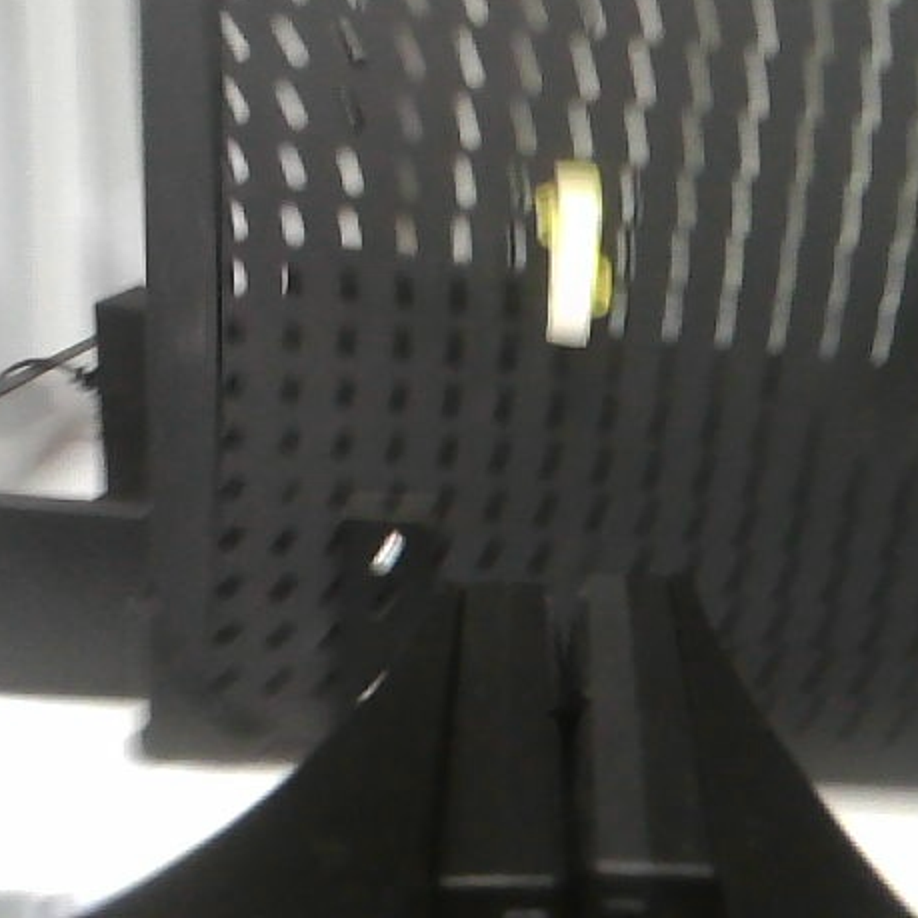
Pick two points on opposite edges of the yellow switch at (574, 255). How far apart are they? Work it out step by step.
Real size ≈ 5.4 cm
Opposite edges: (567, 158), (582, 346)
Size in the image = √((582 − 567)² + (346 − 158)²) = 189 px
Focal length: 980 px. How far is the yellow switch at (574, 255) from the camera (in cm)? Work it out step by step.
Distance = focal length × real size / size in the image = 980 × 5.4 / 189 = 28.0 cm
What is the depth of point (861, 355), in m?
0.303
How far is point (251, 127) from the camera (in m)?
0.278
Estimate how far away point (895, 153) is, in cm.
28.9
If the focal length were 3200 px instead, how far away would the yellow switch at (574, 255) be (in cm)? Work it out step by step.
Distance = focal length × real size / size in the image = 3200 × 5.4 / 189 = 91.4 cm
